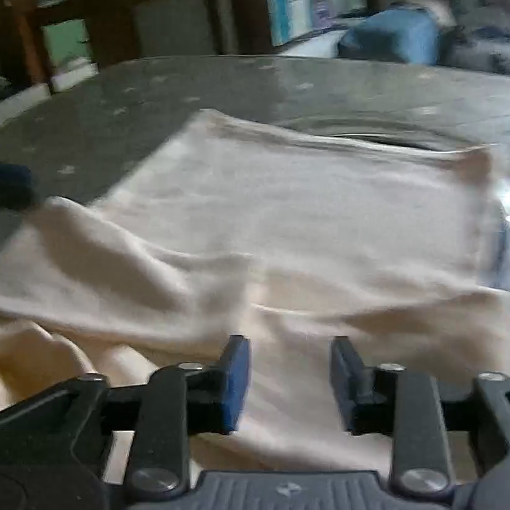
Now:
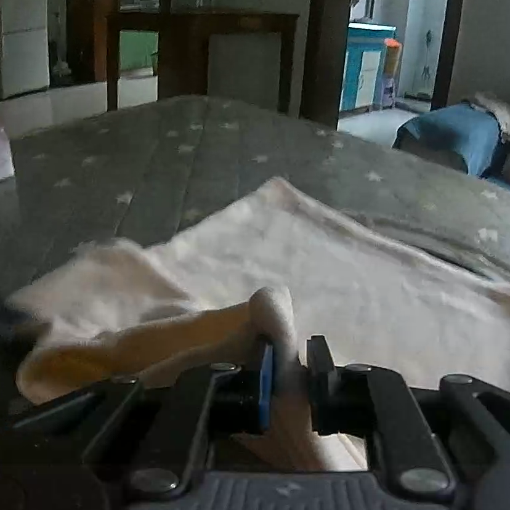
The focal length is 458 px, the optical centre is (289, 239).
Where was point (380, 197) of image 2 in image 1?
[313, 102]
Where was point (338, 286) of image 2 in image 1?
[279, 190]
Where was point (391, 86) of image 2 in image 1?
[324, 9]
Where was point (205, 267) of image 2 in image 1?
[148, 208]
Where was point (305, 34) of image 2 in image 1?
out of view
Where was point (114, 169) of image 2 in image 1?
[54, 149]
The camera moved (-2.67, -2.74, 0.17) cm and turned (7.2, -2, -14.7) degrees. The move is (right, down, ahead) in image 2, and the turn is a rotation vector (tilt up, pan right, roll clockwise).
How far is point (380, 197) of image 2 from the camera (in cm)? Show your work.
Same point in image 1: (313, 102)
Lens distortion: small
Without the rotation = (313, 102) rotated by (-7.2, 2, 14.7) degrees = (354, 174)
Shift in x = 354 − 380 = -26 px
Pixels from centre = 354 − 289 = 65 px
Depth = (focal length × move right − pixels from centre × move ahead) / shift = (458 × (-2.67) − 65 × 0.17) / (-26) = (-1222.86 − 11.05) / (-26) = -1233.91 / (-26) = 47.5 cm
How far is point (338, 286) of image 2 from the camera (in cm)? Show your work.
Same point in image 1: (279, 190)
Lens distortion: small
Without the rotation = (279, 190) rotated by (-7.2, 2, 14.7) degrees = (300, 248)
Shift in x = 300 − 338 = -38 px
Pixels from centre = 300 − 289 = 11 px
Depth = (focal length × move right − pixels from centre × move ahead) / shift = (458 × (-2.67) − 11 × 0.17) / (-38) = (-1222.86 − 1.87) / (-38) = -1224.73 / (-38) = 32.2 cm
